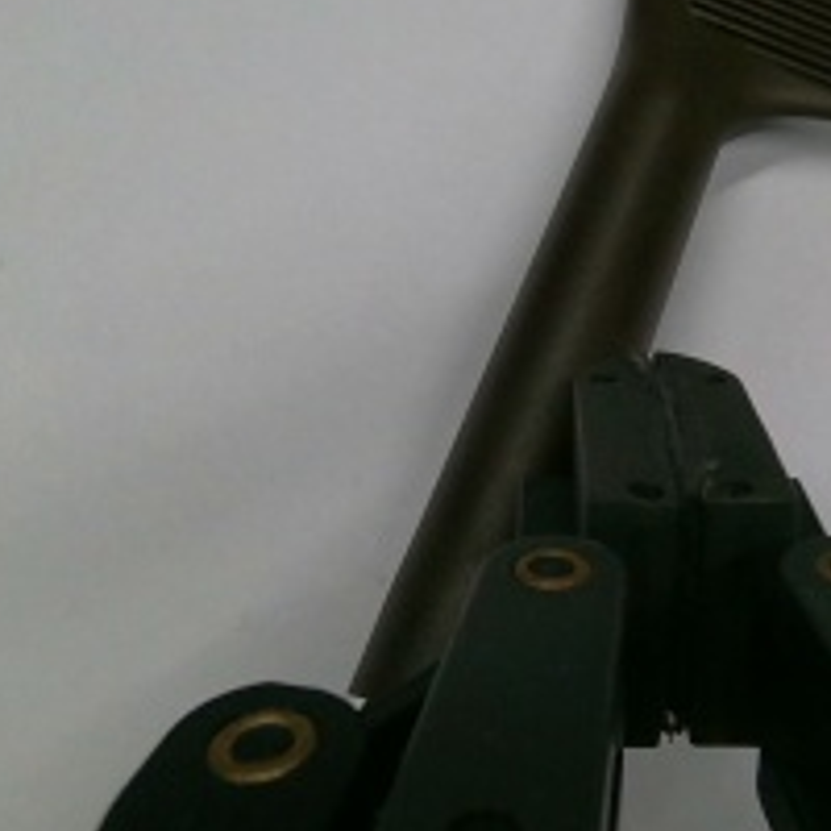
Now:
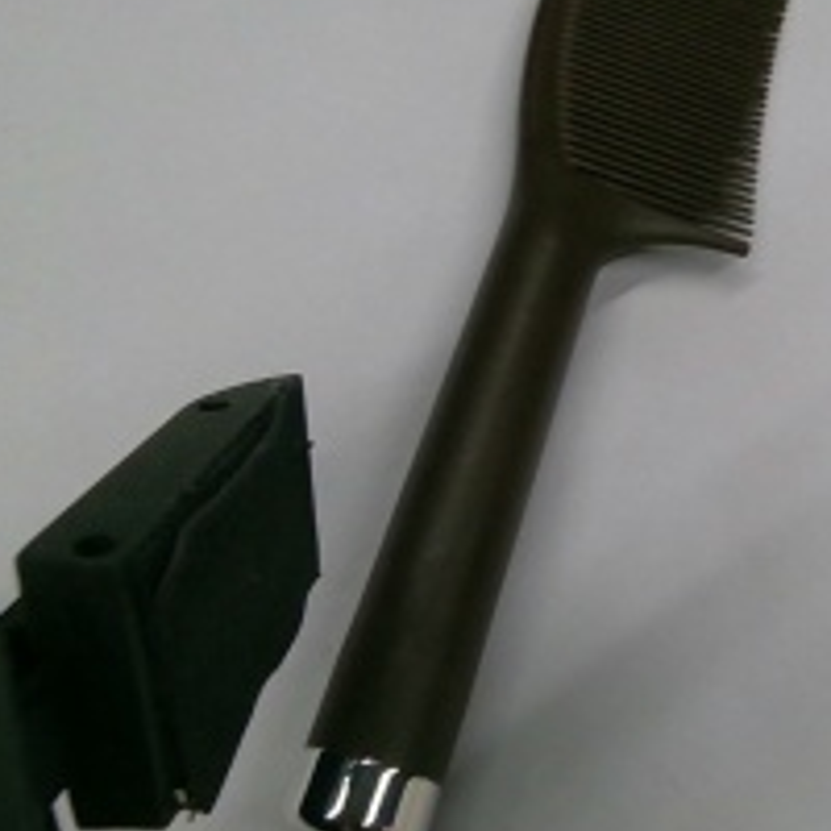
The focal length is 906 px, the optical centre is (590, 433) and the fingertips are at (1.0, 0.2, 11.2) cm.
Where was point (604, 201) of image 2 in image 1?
[734, 60]
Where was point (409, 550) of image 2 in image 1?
[483, 464]
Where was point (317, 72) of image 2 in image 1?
out of view
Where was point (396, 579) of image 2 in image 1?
[465, 498]
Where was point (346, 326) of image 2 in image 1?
[417, 201]
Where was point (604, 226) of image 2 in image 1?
[733, 89]
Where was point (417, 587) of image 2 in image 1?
[491, 509]
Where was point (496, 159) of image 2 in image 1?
[605, 14]
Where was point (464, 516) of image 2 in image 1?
[548, 426]
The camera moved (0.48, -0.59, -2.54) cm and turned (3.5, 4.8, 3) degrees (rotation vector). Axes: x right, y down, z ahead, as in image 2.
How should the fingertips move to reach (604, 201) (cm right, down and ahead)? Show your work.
In image 1: (734, 60)
Lens distortion: small
Corrected for the turn = (734, 60) rotated by (-3.5, -4.8, -3) degrees = (637, 121)
Parallax in y = 121 - 201 = -80 px
Pixels from centre = 121 - 433 = -312 px
Depth = (focal length · move down - pixels from centre · move ahead) / parallax = (906 · (-0.59) - (-312) · (-2.54)) / (-80) = (-534.54 - 792.48) / (-80) = -1327.02 / (-80) = 16.6 cm
Right of the camera = (x - centre x) · depth / focal length = (604 - 590) · 16.6 / 906 = 0.3 cm
Down from the camera = (y - centre y) · depth / focal length = (201 - 433) · 16.6 / 906 = -4.3 cm
Offset = (right, down, depth) - fingertips = (0.3, -4.3, 16.6) - (1.0, 0.2, 11.2) = (-0.7, -4.5, 5.4) cm
Between the fingers? no
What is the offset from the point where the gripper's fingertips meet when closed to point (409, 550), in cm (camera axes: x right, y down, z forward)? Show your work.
In image 1: (483, 464)
Lens distortion: small
Corrected for the turn = (483, 464) rotated by (-3.5, -4.8, -3) degrees = (408, 528)
Parallax in y = 528 - 550 = -22 px
Pixels from centre = 528 - 433 = 95 px
Depth = (focal length · move down - pixels from centre · move ahead) / parallax = (906 · (-0.59) - 95 · (-2.54)) / (-22) = (-534.54 - (-241.3)) / (-22) = -293.24 / (-22) = 13.3 cm
Right of the camera = (x - centre x) · depth / focal length = (409 - 590) · 13.3 / 906 = -2.7 cm
Down from the camera = (y - centre y) · depth / focal length = (550 - 433) · 13.3 / 906 = 1.7 cm
Offset = (right, down, depth) - fingertips = (-2.7, 1.7, 13.3) - (1.0, 0.2, 11.2) = (-3.7, 1.5, 2.1) cm
Between the fingers? no
